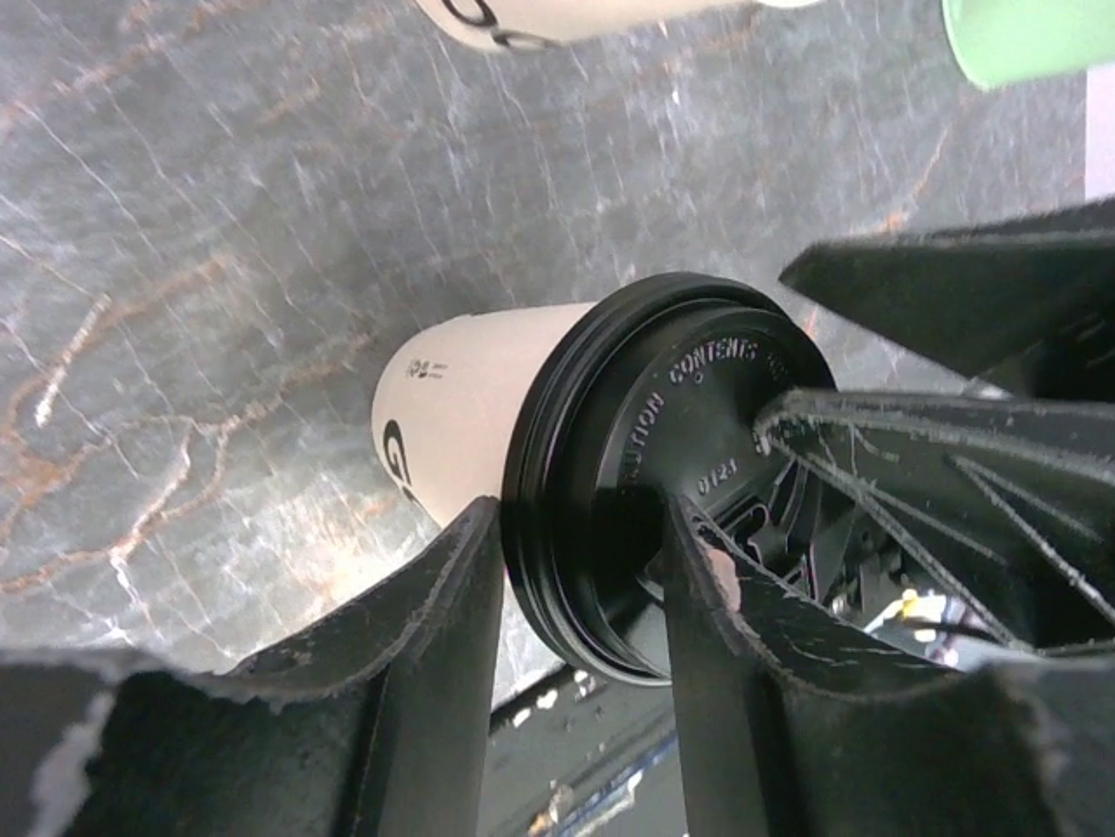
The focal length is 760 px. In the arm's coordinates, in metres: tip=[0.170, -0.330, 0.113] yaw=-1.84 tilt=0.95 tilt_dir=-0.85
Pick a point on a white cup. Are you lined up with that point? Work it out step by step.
White cup: at (462, 370)
Going straight down, the gripper lands at: (580, 514)
Offset right in the image ≈ -0.001 m
Offset up in the image ≈ 0.026 m
Image right, in the arm's axes = (cos(yaw), sin(yaw)) = (cos(-1.84), sin(-1.84)) = (-0.266, -0.964)
Image up, in the arm's axes = (-sin(yaw), cos(yaw)) = (0.964, -0.266)
Move = offset right * image right + offset up * image up = -0.001 * (-0.266, -0.964) + 0.026 * (0.964, -0.266) = (0.025, -0.006) m
Goal = tip + move = (0.170, -0.330) + (0.025, -0.006) = (0.195, -0.336) m
Length of the move = sqrt(0.025^2 + (-0.006)^2) = 0.026 m
Lined up (within 0.02 m)? 0.026 >= 0.02, so no
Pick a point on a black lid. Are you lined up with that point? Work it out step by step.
Black lid: at (683, 353)
Going straight down, the gripper lands at: (580, 514)
Offset right in the image ≈ 0.014 m
Offset up in the image ≈ 0.031 m
Image right, in the arm's axes = (cos(yaw), sin(yaw)) = (cos(-1.84), sin(-1.84)) = (-0.266, -0.964)
Image up, in the arm's axes = (-sin(yaw), cos(yaw)) = (0.964, -0.266)
Move = offset right * image right + offset up * image up = 0.014 * (-0.266, -0.964) + 0.031 * (0.964, -0.266) = (0.026, -0.022) m
Goal = tip + move = (0.170, -0.330) + (0.026, -0.022) = (0.196, -0.352) m
Length of the move = sqrt(0.026^2 + (-0.022)^2) = 0.034 m
Lined up (within 0.02 m)? 0.034 >= 0.02, so no
